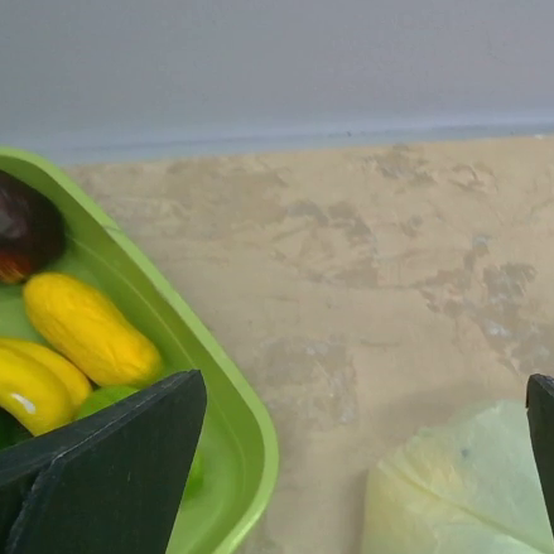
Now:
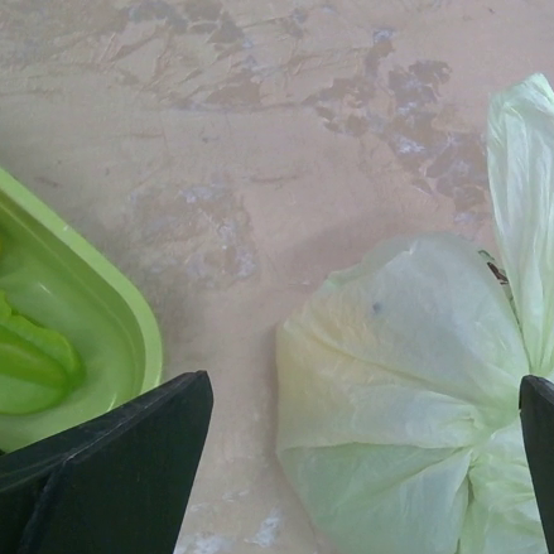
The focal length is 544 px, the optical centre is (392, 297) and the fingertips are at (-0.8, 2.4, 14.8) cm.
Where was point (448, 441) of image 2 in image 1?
out of view
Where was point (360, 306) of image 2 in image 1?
[450, 450]
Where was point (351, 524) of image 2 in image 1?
out of view
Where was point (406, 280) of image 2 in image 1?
[493, 430]
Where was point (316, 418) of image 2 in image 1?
[399, 551]
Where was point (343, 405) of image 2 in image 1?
[427, 539]
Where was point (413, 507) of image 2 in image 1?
out of view
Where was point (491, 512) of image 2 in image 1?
out of view
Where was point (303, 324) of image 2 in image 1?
[395, 464]
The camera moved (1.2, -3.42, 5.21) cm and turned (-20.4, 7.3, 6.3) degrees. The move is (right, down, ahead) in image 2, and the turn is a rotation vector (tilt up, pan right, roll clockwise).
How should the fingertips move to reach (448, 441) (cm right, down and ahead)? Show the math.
Match in image 1: out of view, so can't triangulate
Depth by eye ≈ 26.0 cm
Right of the camera = (x - centre x) * depth / focal length = (448 - 392) * 26.0 / 544 = 2.7 cm
Down from the camera = (y - centre y) * depth / focal length = (441 - 297) * 26.0 / 544 = 6.9 cm
Offset = (right, down, depth) - fingertips = (2.7, 6.9, 26.0) - (-0.8, 2.4, 14.8) = (3.5, 4.5, 11.2) cm
Between the fingers? no
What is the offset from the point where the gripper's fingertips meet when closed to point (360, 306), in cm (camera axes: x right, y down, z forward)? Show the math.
Match in image 1: (450, 450)
Lens distortion: small
With the camera's turn undone = (450, 450) rotated by (20.4, -7.3, -6.3) degrees = (384, 249)
Parallax in y = 249 - 306 = -57 px
Pixels from centre = 249 - 297 = -48 px
Depth = (focal length * move down - pixels from centre * move ahead) / parallax = (544 * (-3.42) - (-48) * 5.21) / (-57) = (-1860.48 - (-250.08)) / (-57) = -1610.4 / (-57) = 28.3 cm
Right of the camera = (x - centre x) * depth / focal length = (360 - 392) * 28.3 / 544 = -1.7 cm
Down from the camera = (y - centre y) * depth / focal length = (306 - 297) * 28.3 / 544 = 0.5 cm
Offset = (right, down, depth) - fingertips = (-1.7, 0.5, 28.3) - (-0.8, 2.4, 14.8) = (-0.9, -1.9, 13.5) cm
Between the fingers? no
